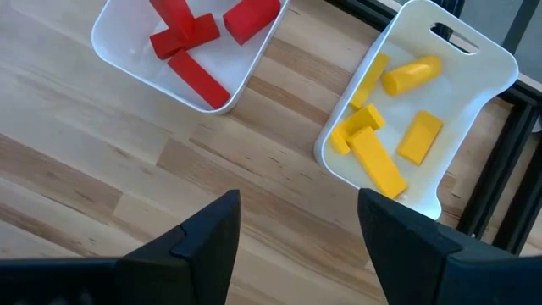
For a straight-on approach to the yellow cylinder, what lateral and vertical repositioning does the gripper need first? Right: 15 cm / up: 3 cm
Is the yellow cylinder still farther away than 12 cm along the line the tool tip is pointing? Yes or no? Yes
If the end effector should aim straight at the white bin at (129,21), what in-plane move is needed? Left: 16 cm / up: 8 cm
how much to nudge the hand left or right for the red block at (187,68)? Left: 11 cm
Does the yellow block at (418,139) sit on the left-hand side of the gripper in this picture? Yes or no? No
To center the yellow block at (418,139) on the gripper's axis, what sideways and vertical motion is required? Right: 17 cm / down: 5 cm
